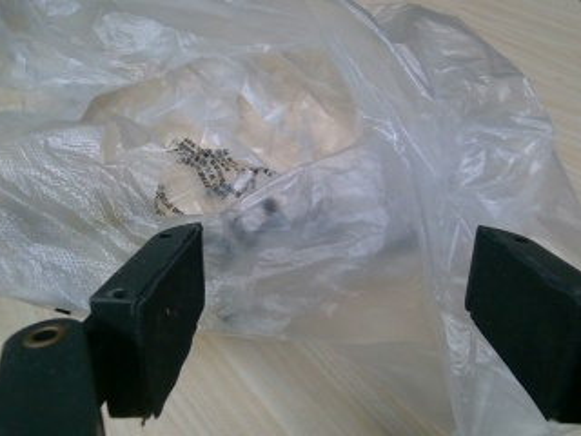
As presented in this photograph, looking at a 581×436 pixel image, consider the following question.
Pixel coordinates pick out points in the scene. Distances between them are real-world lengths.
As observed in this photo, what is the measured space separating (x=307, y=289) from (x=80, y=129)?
0.354ft

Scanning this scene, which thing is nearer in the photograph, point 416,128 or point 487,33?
point 416,128

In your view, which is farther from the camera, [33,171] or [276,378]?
[276,378]

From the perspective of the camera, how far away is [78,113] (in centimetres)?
24.3

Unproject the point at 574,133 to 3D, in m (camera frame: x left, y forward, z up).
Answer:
(-0.176, 0.239, 0.052)

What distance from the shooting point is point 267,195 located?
181mm

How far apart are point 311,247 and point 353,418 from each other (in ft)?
0.24

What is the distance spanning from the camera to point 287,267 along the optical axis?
156 millimetres

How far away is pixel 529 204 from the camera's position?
0.16m

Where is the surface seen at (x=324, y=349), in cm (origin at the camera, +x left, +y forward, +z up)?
(-1.5, 18.0, -6.0)

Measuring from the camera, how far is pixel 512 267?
8.2 centimetres

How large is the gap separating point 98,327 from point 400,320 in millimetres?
128

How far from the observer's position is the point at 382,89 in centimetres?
19.4

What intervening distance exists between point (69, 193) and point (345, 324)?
116 mm

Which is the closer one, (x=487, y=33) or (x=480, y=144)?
(x=480, y=144)

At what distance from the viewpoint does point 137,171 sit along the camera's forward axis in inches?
6.03

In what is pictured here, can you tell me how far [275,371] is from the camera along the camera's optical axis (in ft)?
0.58

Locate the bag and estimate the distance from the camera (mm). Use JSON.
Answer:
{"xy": [222, 182], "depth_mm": 231}
